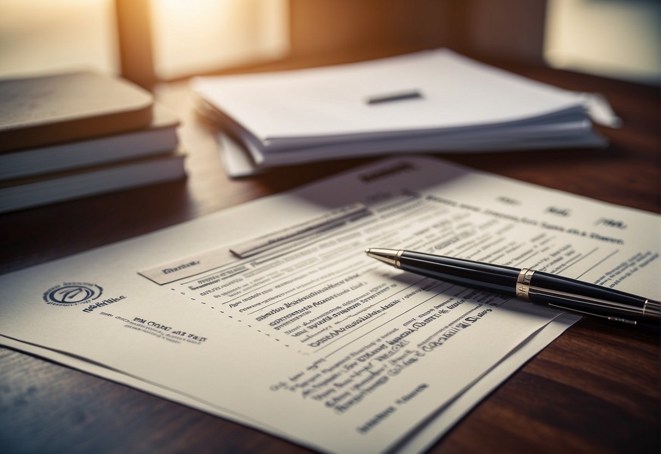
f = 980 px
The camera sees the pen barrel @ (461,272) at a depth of 390 millimetres.
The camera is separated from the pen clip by 373 millimetres.
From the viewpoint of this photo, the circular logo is 387 millimetres away.
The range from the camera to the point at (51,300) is 382 millimetres.
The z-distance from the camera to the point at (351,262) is 415 millimetres.
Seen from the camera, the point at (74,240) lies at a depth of 438 millimetres.
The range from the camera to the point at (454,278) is 392 millimetres.
